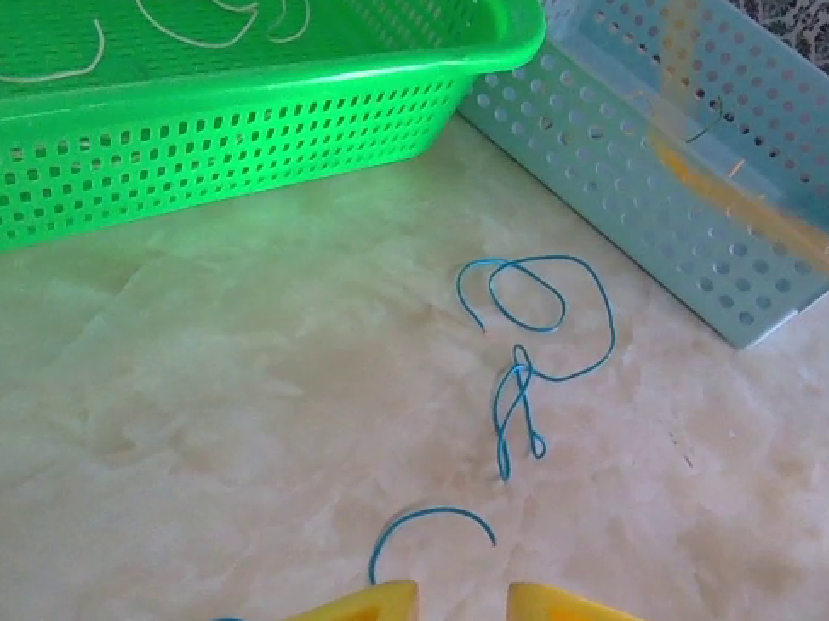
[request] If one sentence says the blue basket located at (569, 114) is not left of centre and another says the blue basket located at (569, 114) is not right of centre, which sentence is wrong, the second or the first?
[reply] the second
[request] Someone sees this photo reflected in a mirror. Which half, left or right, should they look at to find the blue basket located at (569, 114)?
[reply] left
